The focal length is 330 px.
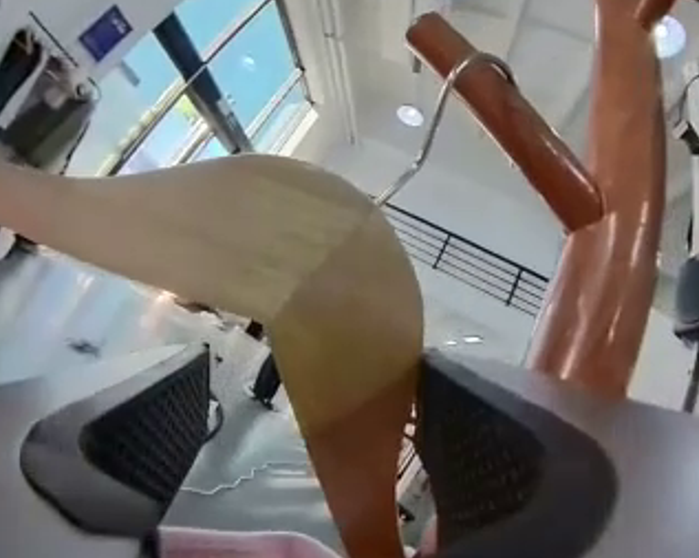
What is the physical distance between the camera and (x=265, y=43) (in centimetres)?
388.9

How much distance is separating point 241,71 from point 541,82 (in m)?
4.64

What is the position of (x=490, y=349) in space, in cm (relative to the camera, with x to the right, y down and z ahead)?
(240.3, 126.7, 577.9)

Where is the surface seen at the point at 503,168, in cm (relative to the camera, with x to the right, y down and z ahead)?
(291.6, -190.3, 574.9)

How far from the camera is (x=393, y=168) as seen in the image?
6.23 m

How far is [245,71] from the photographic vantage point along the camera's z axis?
3931 mm

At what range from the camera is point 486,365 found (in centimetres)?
8.4

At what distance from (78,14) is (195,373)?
3.13 metres

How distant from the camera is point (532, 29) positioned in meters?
3.55

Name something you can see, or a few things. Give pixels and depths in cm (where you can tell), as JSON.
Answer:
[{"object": "coat rack", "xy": [616, 164], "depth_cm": 10.7}, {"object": "hook", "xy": [459, 84]}]

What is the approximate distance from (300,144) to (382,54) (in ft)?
7.28

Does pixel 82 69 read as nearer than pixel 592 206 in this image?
No

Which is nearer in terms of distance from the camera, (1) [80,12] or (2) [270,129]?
(1) [80,12]

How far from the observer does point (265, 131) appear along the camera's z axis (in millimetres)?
5151

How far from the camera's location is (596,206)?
0.352ft

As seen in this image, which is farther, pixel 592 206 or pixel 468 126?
pixel 468 126

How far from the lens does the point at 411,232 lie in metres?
6.05

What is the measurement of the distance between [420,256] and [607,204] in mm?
6027
